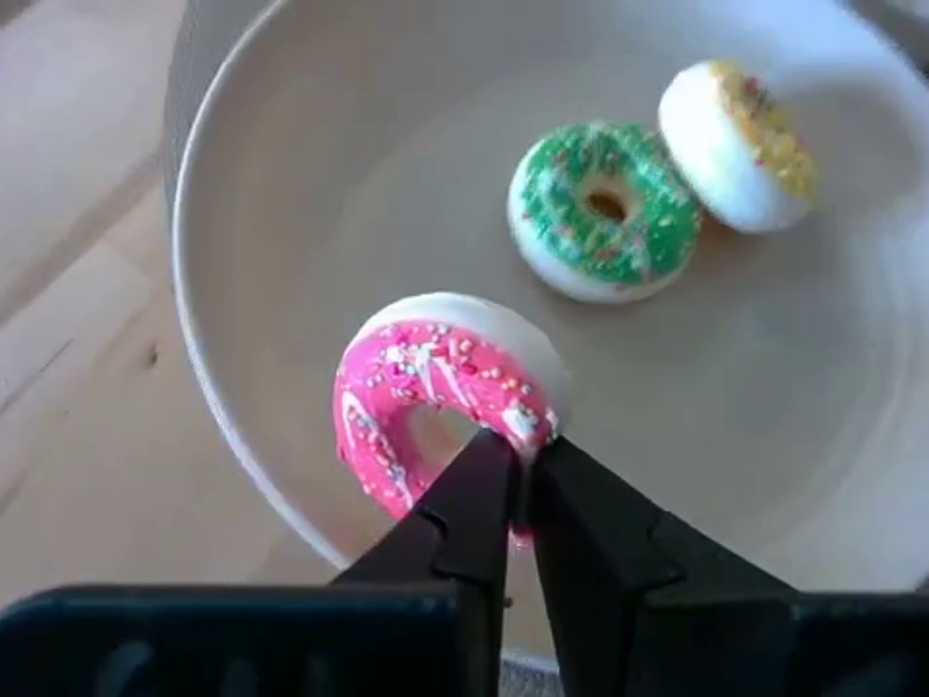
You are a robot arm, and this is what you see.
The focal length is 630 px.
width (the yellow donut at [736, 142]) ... 4.7 cm.
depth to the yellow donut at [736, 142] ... 14.9 cm.
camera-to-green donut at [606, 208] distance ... 15.9 cm.
